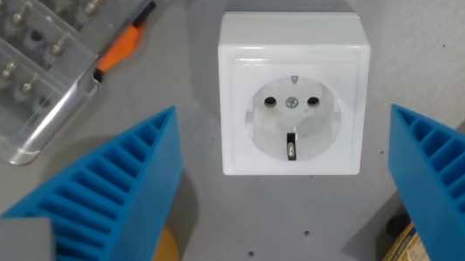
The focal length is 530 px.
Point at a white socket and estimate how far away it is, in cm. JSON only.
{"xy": [294, 68], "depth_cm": 21.3}
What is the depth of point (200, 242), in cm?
31.1
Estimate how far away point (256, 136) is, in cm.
22.7
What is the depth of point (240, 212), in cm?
30.2
